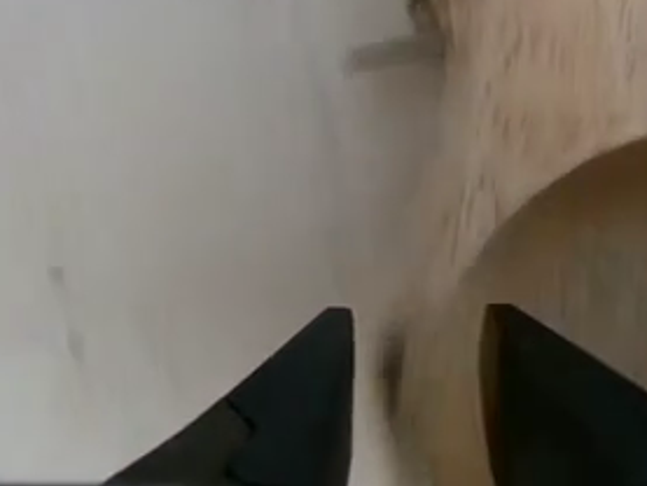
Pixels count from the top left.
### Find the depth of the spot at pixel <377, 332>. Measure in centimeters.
15.4 centimeters.

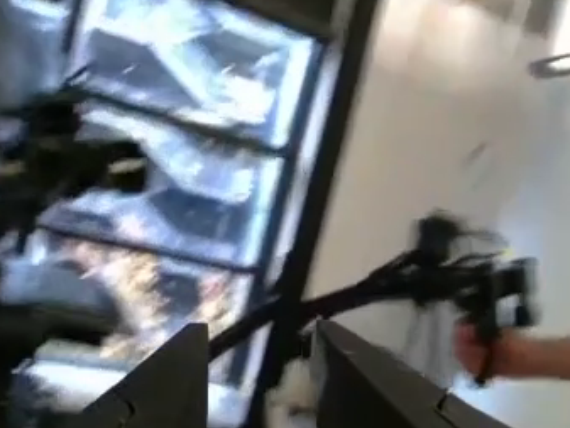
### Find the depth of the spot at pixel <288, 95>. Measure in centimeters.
352.2 centimeters.

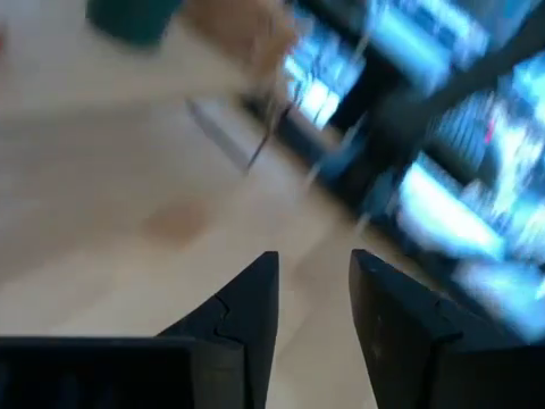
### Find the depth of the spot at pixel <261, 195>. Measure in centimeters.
48.6 centimeters.

